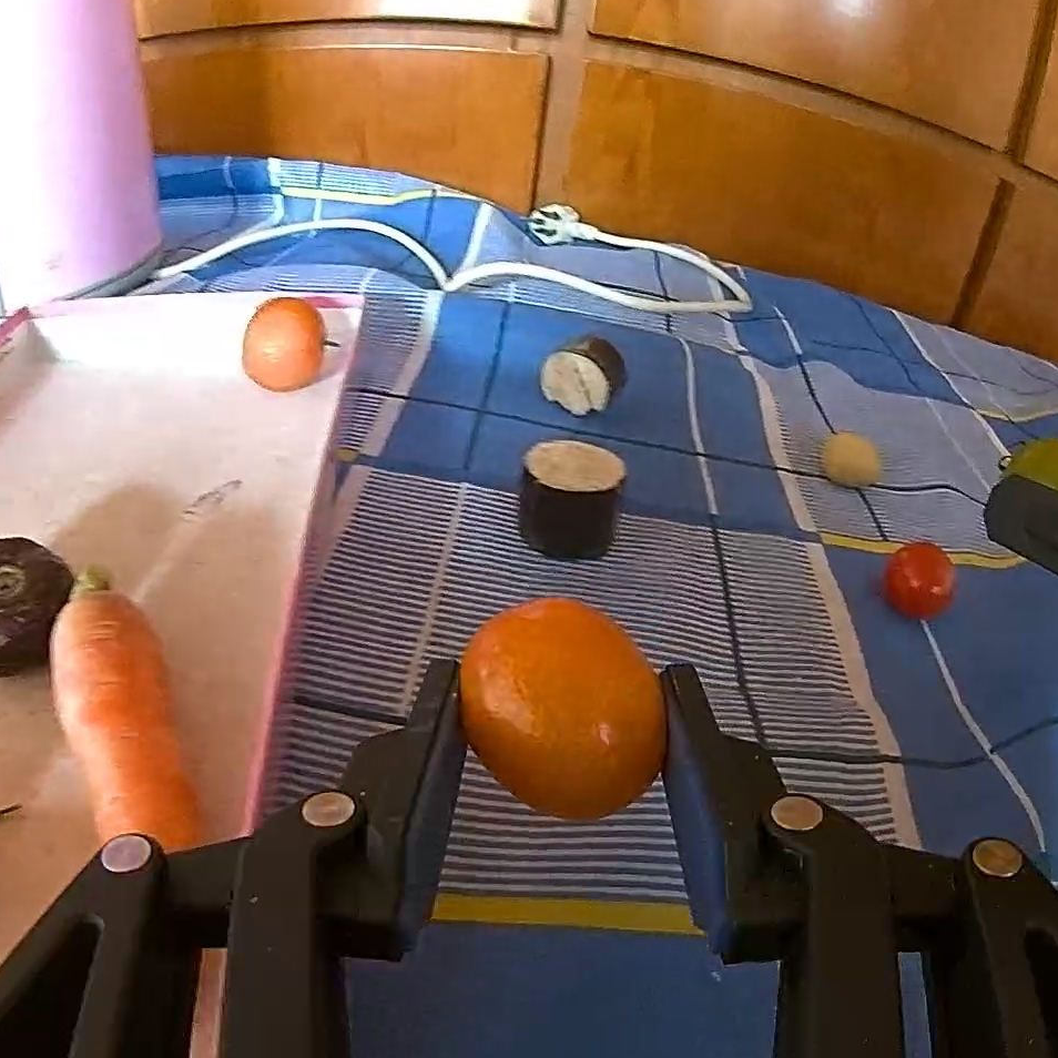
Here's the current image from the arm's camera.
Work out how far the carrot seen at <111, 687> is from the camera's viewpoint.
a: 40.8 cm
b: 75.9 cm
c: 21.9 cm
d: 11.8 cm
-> d
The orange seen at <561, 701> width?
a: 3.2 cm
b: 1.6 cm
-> a
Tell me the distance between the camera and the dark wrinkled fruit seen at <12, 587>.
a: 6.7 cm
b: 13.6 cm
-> b
